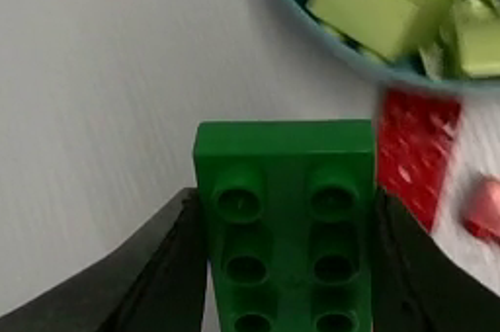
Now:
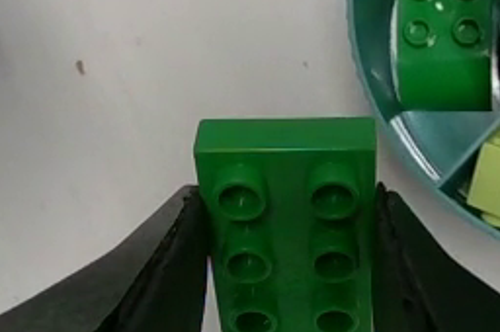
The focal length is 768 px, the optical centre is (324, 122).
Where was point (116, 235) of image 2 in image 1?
[1, 22]
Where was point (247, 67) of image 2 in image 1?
out of view
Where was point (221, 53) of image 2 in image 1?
out of view
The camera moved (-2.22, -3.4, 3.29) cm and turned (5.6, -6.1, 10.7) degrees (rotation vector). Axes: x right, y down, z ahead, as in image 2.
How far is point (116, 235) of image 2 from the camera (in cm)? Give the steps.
In image 1: (1, 22)
Lens distortion: small
Without the rotation = (1, 22) rotated by (-5.6, 6.1, -10.7) degrees = (89, 151)
Parallax in y = 151 - 235 = -84 px
Pixels from centre = 151 - 122 = 29 px
Depth = (focal length * move down - pixels from centre * move ahead) / parallax = (768 * (-3.4) - 29 * 3.29) / (-84) = (-2611.2 - 95.41) / (-84) = -2706.61 / (-84) = 32.2 cm
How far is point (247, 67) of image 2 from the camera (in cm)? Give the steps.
In image 1: out of view, so can't triangulate
Depth ≈ 31.9 cm
